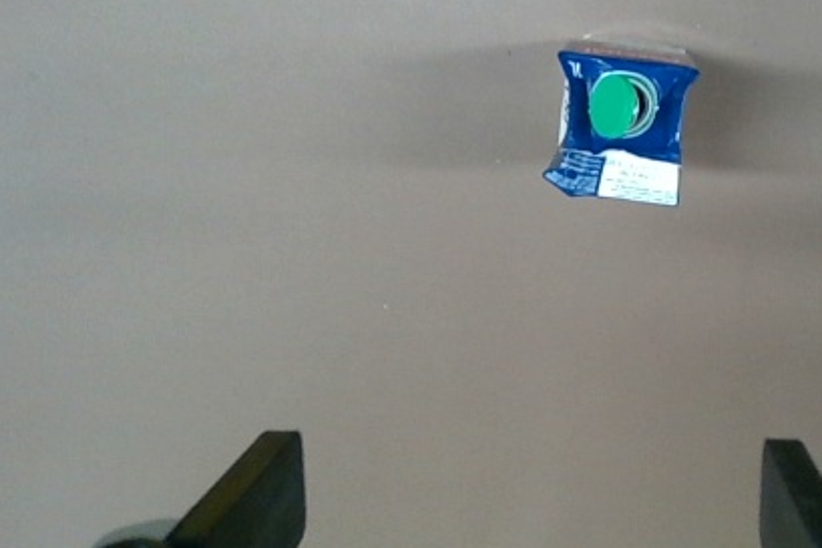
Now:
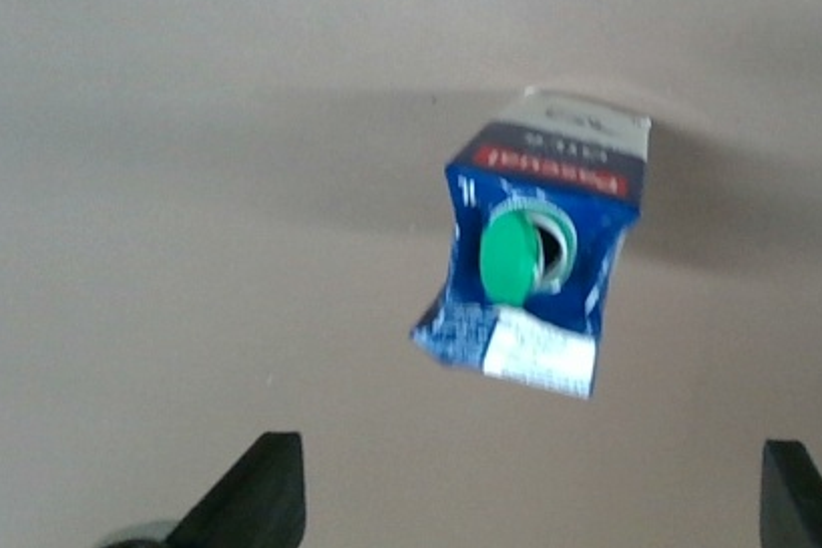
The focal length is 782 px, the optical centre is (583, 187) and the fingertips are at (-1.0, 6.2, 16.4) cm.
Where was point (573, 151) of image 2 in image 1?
[641, 49]
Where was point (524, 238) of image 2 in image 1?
[625, 86]
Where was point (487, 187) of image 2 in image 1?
[588, 65]
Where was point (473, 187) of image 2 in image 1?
[578, 65]
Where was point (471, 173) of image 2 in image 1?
[575, 57]
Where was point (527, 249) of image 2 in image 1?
[628, 94]
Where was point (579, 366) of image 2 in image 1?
[667, 184]
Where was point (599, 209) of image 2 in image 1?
[671, 73]
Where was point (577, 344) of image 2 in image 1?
[665, 169]
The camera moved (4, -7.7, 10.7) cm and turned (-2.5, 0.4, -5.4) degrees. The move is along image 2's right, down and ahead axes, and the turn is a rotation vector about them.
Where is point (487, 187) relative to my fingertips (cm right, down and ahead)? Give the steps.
Match in image 1: (588, 65)
Lens distortion: small
Corrected for the turn = (588, 65) rotated by (2.5, -0.4, 5.4) degrees = (596, 31)
Parallax in y = 31 − 187 = -156 px
Pixels from centre = 31 − 187 = -156 px
Depth = (focal length × move down − pixels from centre × move ahead) / parallax = (782 × (-7.7) − (-156) × 10.7) / (-156) = (-6021.4 − (-1669.2)) / (-156) = -4352.2 / (-156) = 27.9 cm
Right of the camera = (x − centre x) × depth / focal length = (487 − 583) × 27.9 / 782 = -3.4 cm
Down from the camera = (y − centre y) × depth / focal length = (187 − 187) × 27.9 / 782 = 0.0 cm
Offset = (right, down, depth) − fingertips = (-3.4, 0.0, 27.9) − (-1.0, 6.2, 16.4) = (-2.4, -6.2, 11.5) cm
Would closing now pinch that exact spot? no
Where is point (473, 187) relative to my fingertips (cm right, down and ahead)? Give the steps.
Match in image 1: (578, 65)
Lens distortion: small
Corrected for the turn = (578, 65) rotated by (2.5, -0.4, 5.4) degrees = (586, 30)
Parallax in y = 30 − 187 = -157 px
Pixels from centre = 30 − 187 = -157 px
Depth = (focal length × move down − pixels from centre × move ahead) / parallax = (782 × (-7.7) − (-157) × 10.7) / (-157) = (-6021.4 − (-1679.9)) / (-157) = -4341.5 / (-157) = 27.7 cm
Right of the camera = (x − centre x) × depth / focal length = (473 − 583) × 27.7 / 782 = -3.9 cm
Down from the camera = (y − centre y) × depth / focal length = (187 − 187) × 27.7 / 782 = 0.0 cm
Offset = (right, down, depth) − fingertips = (-3.9, 0.0, 27.7) − (-1.0, 6.2, 16.4) = (-2.9, -6.2, 11.3) cm
Would closing now pinch that exact spot? no
